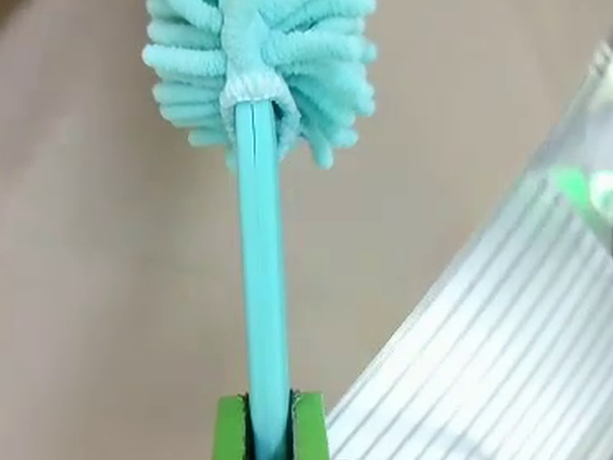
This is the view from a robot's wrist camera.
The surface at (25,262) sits 0.421 m from the camera.
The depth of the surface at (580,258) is 0.747 m.
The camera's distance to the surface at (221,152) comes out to 0.465 m.
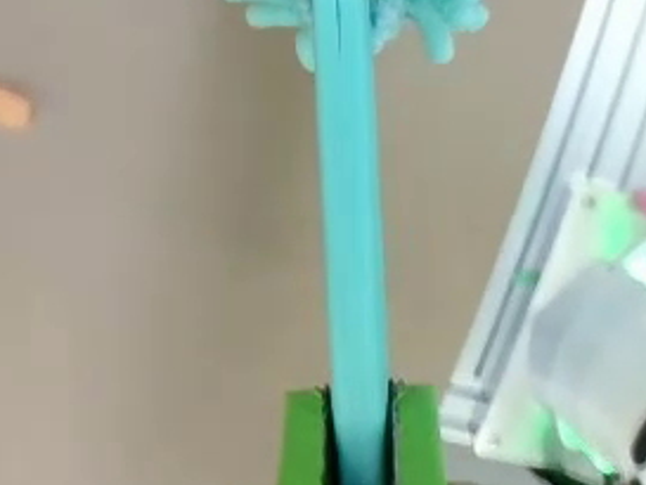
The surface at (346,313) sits 0.136 m from the camera.
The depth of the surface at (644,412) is 0.514 m.
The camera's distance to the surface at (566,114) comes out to 0.628 m.
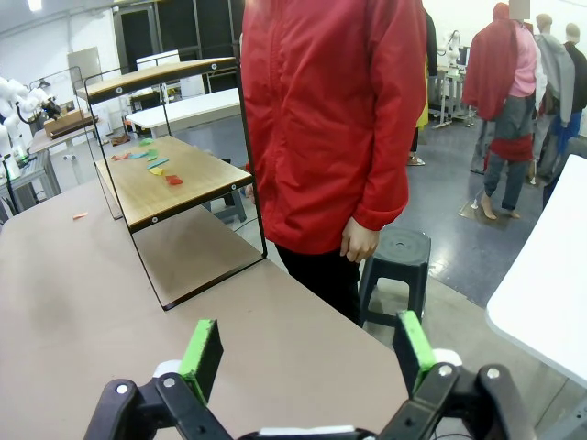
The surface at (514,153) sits 1.821 m from the camera.
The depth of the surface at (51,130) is 1.908 m.
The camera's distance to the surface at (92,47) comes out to 4.241 m.
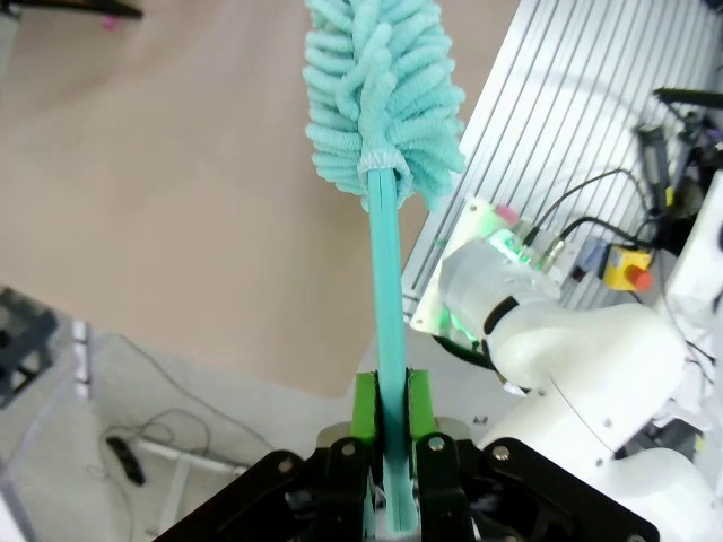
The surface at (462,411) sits 1.785 m from the camera.
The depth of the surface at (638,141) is 0.603 m.
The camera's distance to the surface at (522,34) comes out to 0.521 m.
